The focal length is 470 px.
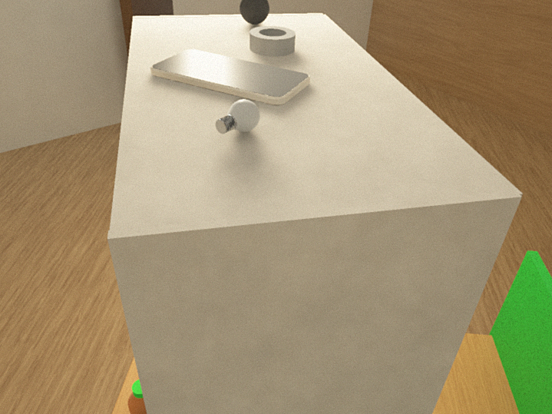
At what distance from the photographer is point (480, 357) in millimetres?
1068

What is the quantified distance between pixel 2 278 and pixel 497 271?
7.570ft

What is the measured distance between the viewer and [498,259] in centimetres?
236.2

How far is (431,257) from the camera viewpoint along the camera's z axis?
339mm

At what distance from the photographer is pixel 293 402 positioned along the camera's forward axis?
41.2 centimetres

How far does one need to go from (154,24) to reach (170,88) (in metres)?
0.219

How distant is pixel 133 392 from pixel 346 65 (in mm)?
646

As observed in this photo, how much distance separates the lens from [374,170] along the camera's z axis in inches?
13.55

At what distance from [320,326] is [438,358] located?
13.4 cm

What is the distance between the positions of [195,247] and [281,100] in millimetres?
191

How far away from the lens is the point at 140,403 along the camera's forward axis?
0.828m

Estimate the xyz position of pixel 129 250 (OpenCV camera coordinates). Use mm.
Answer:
(-86, 26, 279)

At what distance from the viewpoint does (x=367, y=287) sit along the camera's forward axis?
343 mm

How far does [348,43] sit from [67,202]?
239.3 cm

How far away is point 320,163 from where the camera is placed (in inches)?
13.76

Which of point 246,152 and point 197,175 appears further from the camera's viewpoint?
point 246,152

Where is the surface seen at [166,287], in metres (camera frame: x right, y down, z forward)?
(-0.070, 0.051, 0.302)

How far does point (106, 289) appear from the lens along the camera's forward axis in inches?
83.01

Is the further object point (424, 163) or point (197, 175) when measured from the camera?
point (424, 163)

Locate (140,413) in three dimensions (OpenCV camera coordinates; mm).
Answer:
(-237, 361, 831)
